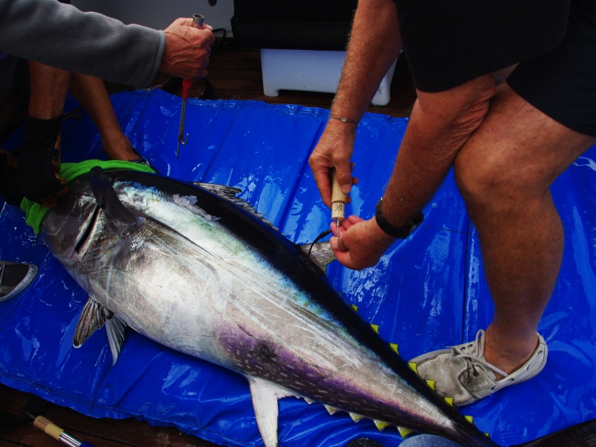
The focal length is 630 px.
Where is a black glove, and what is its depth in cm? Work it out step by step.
Pixel: (41, 161)
Opposite edges: (40, 119), (42, 203)
Span in pixels = sqrt((42 - 40)^2 + (203 - 119)^2) = 84 px
Physical span ≈ 18.7 cm
Depth = focal length * physical span / span in pixels = 630 * 18.7 / 84 = 140.2 cm
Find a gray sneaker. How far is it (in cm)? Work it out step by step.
Pixel: (474, 371)
Opposite edges: (419, 374), (545, 363)
Span in pixels = sqrt((545 - 419)^2 + (374 - 363)^2) = 126 px
Physical span ≈ 23.7 cm
Depth = focal length * physical span / span in pixels = 630 * 23.7 / 126 = 118.5 cm
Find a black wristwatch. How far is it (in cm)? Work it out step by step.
Pixel: (392, 228)
Opposite edges: (375, 217), (413, 229)
Span in pixels = sqrt((413 - 375)^2 + (229 - 217)^2) = 40 px
Physical span ≈ 6.9 cm
Depth = focal length * physical span / span in pixels = 630 * 6.9 / 40 = 108.7 cm
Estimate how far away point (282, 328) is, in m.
1.169
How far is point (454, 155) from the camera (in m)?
0.979
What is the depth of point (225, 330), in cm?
119.6
